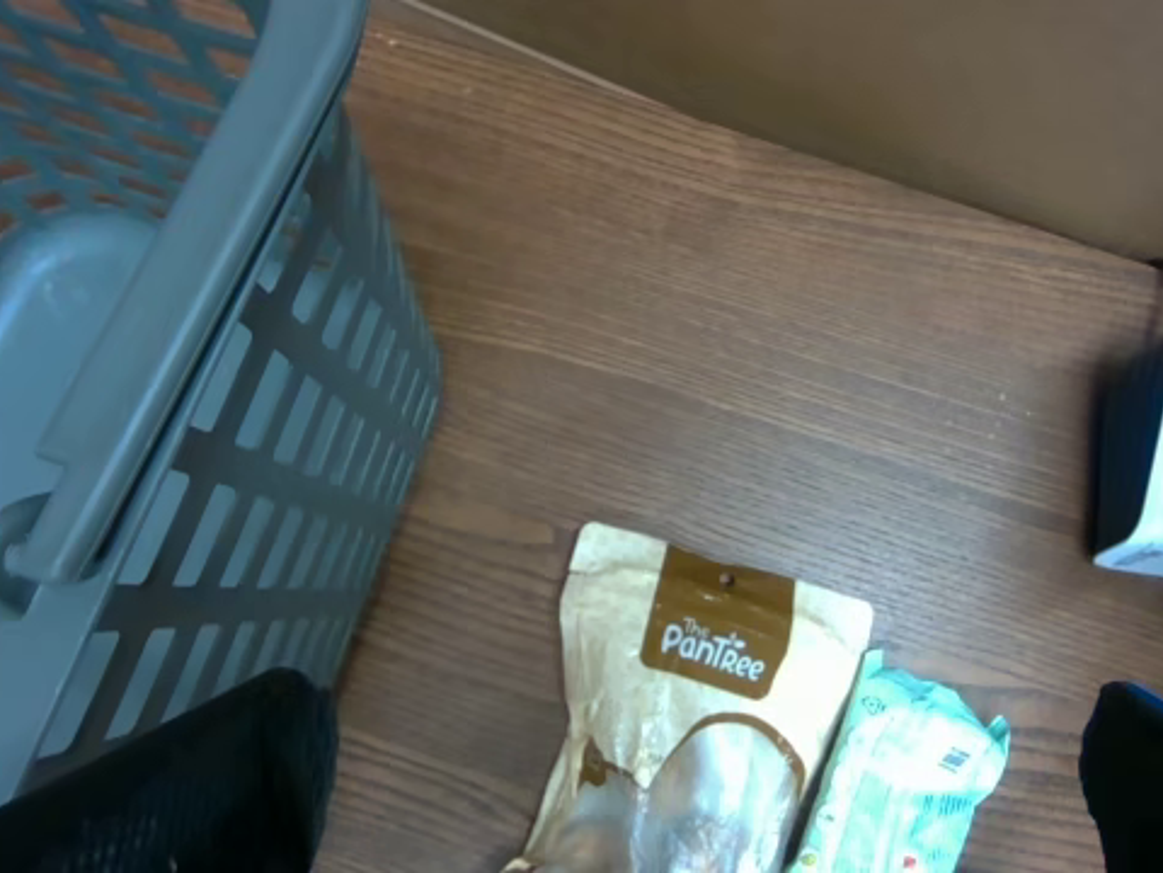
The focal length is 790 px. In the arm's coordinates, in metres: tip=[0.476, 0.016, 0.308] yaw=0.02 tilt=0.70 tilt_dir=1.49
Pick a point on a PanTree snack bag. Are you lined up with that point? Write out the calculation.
PanTree snack bag: at (713, 646)
Going straight down, the gripper lands at: (647, 655)
Offset right in the picture ≈ 0.031 m
Offset up in the picture ≈ 0.003 m
Picture right, in the arm's axes = (cos(yaw), sin(yaw)) = (cos(0.02), sin(0.02)) = (1.000, 0.020)
Picture up, in the arm's axes = (-sin(yaw), cos(yaw)) = (-0.020, 1.000)
Move = offset right × picture right + offset up × picture up = 0.031 × (1.000, 0.020) + 0.003 × (-0.020, 1.000) = (0.031, 0.004) m
Target = tip + move = (0.476, 0.016) + (0.031, 0.004) = (0.507, 0.020) m
Length of the move = √(0.031² + 0.004²) = 0.031 m
Lined up (within 0.02 m)? 0.031 ≥ 0.02, so no
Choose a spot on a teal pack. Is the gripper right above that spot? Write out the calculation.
Teal pack: at (919, 760)
Going straight down, the gripper lands at: (647, 655)
Offset right in the picture ≈ 0.130 m
Offset up in the picture ≈ -0.049 m
Picture right, in the arm's axes = (cos(yaw), sin(yaw)) = (cos(0.02), sin(0.02)) = (1.000, 0.020)
Picture up, in the arm's axes = (-sin(yaw), cos(yaw)) = (-0.020, 1.000)
Move = offset right × picture right + offset up × picture up = 0.130 × (1.000, 0.020) + (-0.049) × (-0.020, 1.000) = (0.131, -0.046) m
Target = tip + move = (0.476, 0.016) + (0.131, -0.046) = (0.607, -0.030) m
Length of the move = √(0.131² + (-0.046)²) = 0.139 m
Lined up (within 0.02 m)? 0.139 ≥ 0.02, so no
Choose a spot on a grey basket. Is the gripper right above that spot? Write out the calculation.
Grey basket: at (185, 364)
Going straight down, the gripper lands at: (647, 655)
Offset right in the picture ≈ -0.094 m
Offset up in the picture ≈ 0.058 m
Picture right, in the arm's axes = (cos(yaw), sin(yaw)) = (cos(0.02), sin(0.02)) = (1.000, 0.020)
Picture up, in the arm's axes = (-sin(yaw), cos(yaw)) = (-0.020, 1.000)
Move = offset right × picture right + offset up × picture up = -0.094 × (1.000, 0.020) + 0.058 × (-0.020, 1.000) = (-0.095, 0.056) m
Target = tip + move = (0.476, 0.016) + (-0.095, 0.056) = (0.381, 0.072) m
Length of the move = √((-0.095)² + 0.056²) = 0.110 m
Lined up (within 0.02 m)? 0.110 ≥ 0.02, so no
